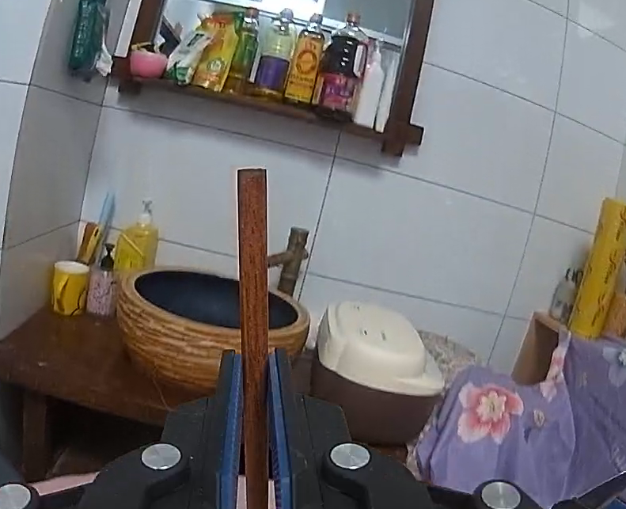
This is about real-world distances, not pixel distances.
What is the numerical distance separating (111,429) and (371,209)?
79.4 cm

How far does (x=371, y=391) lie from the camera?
2.473ft

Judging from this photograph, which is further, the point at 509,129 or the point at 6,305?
the point at 509,129

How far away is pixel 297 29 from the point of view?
1.034 metres

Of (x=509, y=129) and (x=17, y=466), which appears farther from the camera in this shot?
(x=509, y=129)

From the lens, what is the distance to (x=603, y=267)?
1.080 meters

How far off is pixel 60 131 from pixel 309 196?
0.600 metres

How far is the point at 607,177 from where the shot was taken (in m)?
1.269

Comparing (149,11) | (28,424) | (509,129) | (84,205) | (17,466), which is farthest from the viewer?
(509,129)

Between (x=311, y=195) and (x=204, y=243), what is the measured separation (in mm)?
286

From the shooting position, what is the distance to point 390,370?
757 mm

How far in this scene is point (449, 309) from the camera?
1.283 metres

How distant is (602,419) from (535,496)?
10.22 inches

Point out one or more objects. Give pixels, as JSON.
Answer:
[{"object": "dark wooden chopstick", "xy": [252, 342]}]

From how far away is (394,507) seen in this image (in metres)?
0.068

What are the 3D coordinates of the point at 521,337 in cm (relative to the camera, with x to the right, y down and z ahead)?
(61.9, 24.5, 133.1)

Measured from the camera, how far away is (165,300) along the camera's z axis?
0.995 meters

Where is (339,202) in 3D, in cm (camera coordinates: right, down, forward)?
(6.5, -12.8, 119.0)
